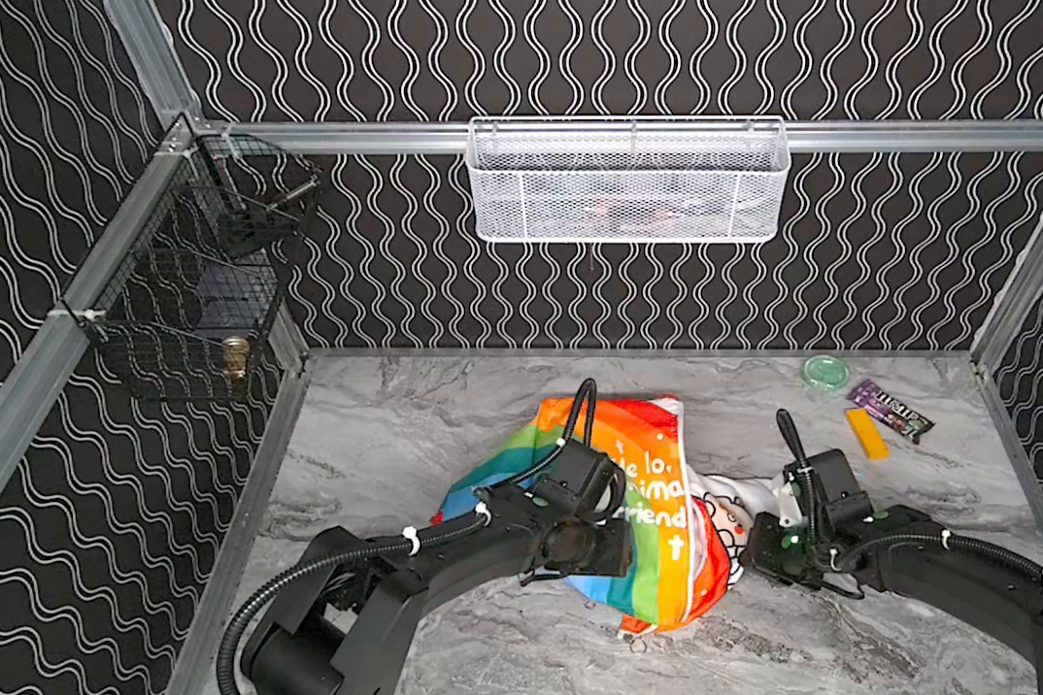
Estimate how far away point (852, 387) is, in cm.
118.3
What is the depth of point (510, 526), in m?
0.635
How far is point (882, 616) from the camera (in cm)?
93.2
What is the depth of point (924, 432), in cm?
110.8
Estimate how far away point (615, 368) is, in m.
1.202
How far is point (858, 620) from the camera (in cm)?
92.8
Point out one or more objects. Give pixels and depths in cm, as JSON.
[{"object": "purple M&M's candy packet", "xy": [885, 406], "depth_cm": 113.4}, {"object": "green round plastic lid", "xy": [824, 370], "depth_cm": 118.2}]
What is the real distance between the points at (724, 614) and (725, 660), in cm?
6.1
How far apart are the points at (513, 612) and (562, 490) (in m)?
0.269
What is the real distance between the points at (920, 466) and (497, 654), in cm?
66.7
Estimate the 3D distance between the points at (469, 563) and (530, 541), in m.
0.077
